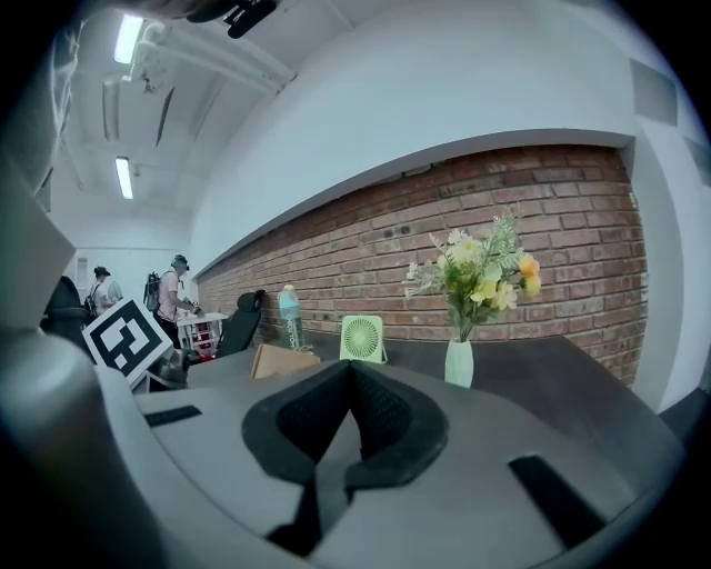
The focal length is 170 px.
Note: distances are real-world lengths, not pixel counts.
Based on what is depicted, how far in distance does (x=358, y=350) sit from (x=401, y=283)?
12.54 inches

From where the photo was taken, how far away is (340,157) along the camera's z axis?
2.034 ft

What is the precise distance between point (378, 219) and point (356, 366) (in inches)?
26.64

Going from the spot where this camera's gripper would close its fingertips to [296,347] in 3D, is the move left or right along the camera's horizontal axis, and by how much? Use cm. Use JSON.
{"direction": "left", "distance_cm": 21.6}

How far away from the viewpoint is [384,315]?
69.1 centimetres

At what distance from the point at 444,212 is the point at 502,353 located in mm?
508

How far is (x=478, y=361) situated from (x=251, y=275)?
157.0 cm

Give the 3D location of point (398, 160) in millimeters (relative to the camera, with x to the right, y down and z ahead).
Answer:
(152, -423, 508)

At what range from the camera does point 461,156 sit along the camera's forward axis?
0.488 meters

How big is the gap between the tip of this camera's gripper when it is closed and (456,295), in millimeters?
225

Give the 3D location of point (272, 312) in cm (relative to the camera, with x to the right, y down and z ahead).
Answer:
(-60.2, 23.6, 114.4)

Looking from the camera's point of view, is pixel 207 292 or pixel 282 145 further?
pixel 207 292

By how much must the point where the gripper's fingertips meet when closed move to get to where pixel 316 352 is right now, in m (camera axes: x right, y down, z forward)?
(-0.145, 0.229, 0.510)

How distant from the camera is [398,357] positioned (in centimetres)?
50.8

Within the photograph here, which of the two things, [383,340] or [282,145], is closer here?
[383,340]

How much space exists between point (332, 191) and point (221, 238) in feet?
4.784

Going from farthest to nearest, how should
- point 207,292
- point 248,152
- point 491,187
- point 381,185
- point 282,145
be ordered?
point 207,292, point 248,152, point 282,145, point 381,185, point 491,187

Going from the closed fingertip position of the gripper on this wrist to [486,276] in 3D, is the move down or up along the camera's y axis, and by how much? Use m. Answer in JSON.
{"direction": "up", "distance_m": 0.059}

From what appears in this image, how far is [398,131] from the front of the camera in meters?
0.483

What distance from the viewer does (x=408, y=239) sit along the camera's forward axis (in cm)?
62.8

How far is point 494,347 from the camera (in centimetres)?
42.8

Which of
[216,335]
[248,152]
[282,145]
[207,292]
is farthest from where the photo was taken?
[207,292]

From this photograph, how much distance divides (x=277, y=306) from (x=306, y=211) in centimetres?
67.1

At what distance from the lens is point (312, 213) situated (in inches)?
35.07

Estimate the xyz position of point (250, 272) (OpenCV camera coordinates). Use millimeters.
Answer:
(-908, -68, 1320)

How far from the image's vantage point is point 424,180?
575 millimetres
